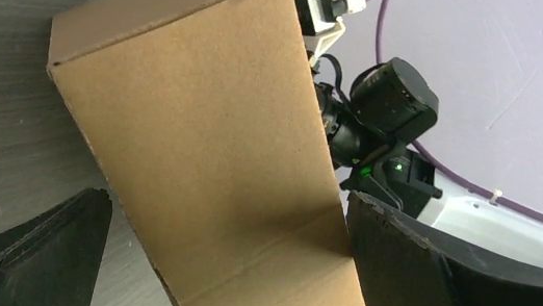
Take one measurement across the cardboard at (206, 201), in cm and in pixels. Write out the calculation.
Real size ≈ 6.4 cm
Edge pixels: (130, 219), (331, 172)
Apparent size = √((331 - 130)² + (219 - 172)²) = 206 px
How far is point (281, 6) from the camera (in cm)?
10.6
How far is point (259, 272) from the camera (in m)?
0.134
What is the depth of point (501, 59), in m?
0.666
